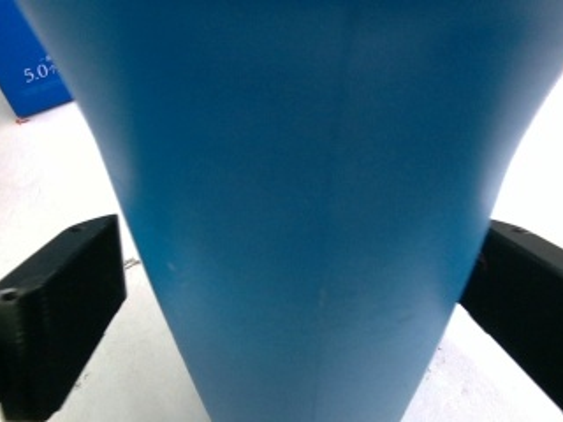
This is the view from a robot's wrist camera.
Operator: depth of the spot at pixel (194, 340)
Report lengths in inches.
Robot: 3.4 in
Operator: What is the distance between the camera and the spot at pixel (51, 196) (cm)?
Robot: 22.7 cm
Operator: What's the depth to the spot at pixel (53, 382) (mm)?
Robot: 65 mm
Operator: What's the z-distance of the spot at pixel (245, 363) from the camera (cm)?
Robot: 8.4 cm
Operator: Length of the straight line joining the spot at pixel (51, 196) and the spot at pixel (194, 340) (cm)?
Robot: 19.0 cm
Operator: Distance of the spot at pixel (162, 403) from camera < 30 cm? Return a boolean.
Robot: True
